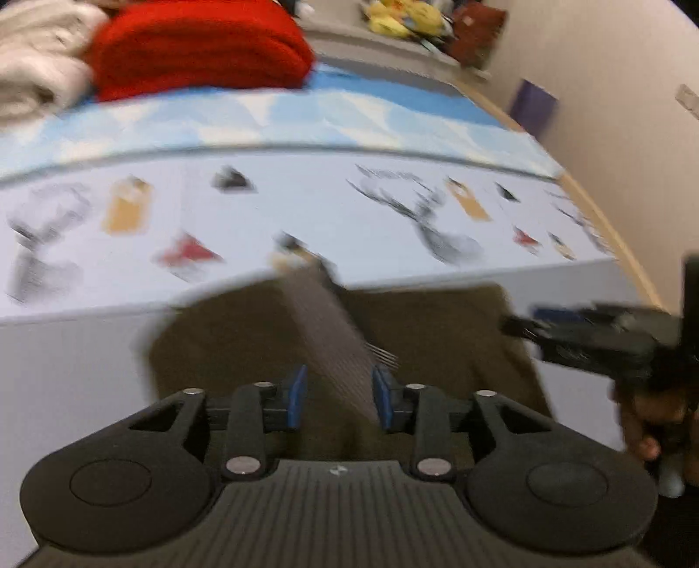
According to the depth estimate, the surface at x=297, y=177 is 20.6 in from the camera.
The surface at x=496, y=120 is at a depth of 42.1 in.
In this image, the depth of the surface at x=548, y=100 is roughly 42.5 in.
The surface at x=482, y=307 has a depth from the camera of 14.7 in.
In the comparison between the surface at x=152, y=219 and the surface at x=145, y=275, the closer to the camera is the surface at x=145, y=275.
